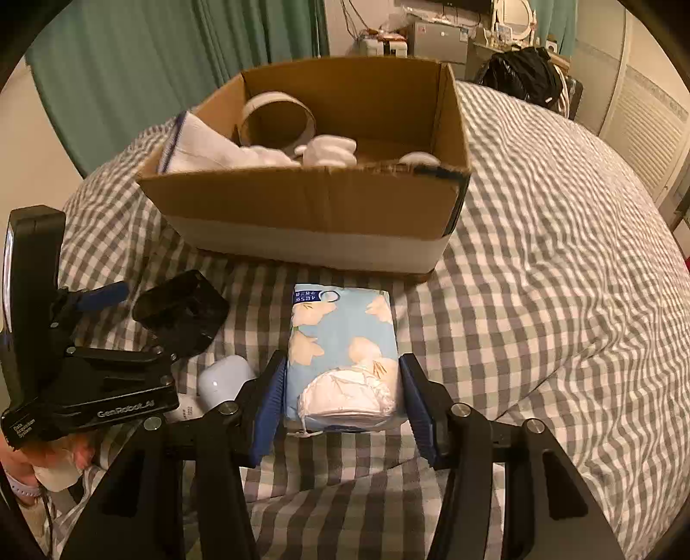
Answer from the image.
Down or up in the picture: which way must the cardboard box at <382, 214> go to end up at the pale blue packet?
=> down
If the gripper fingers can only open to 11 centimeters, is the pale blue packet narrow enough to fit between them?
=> yes
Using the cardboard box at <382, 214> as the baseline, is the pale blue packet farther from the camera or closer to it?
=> closer
